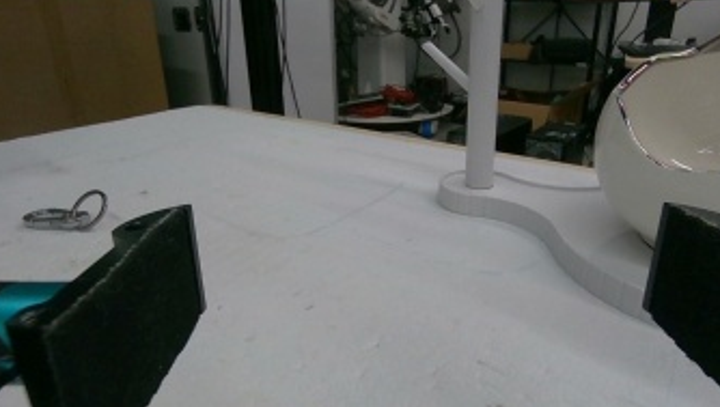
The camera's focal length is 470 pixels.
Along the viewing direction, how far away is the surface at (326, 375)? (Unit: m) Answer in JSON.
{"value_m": 0.184}

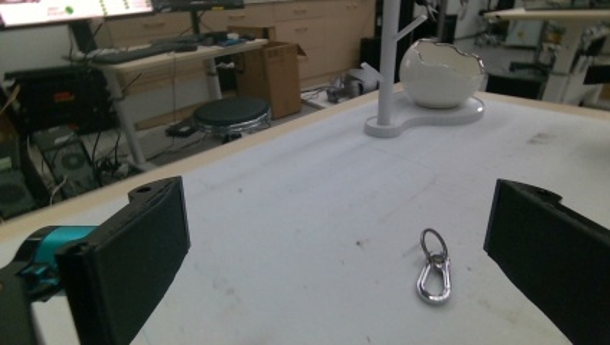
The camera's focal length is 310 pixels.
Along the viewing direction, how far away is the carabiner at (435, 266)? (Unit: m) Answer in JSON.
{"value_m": 0.249}

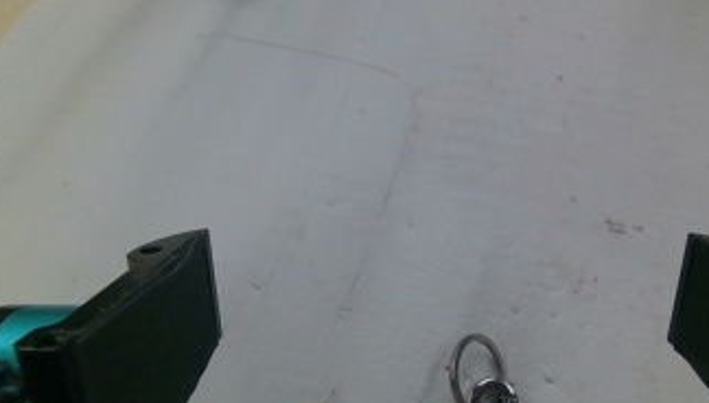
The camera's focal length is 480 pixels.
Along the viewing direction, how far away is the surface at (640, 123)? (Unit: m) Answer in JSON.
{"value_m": 0.220}

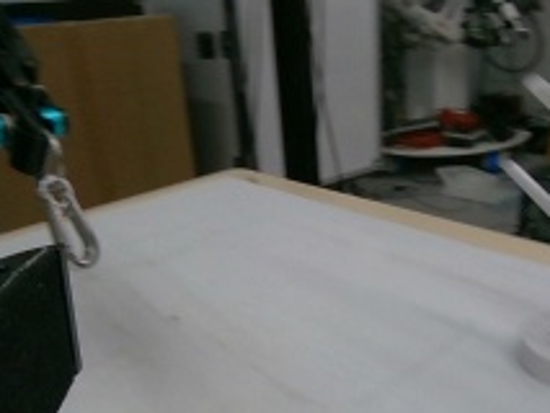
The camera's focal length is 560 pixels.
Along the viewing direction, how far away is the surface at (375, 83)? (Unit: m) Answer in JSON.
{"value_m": 2.711}

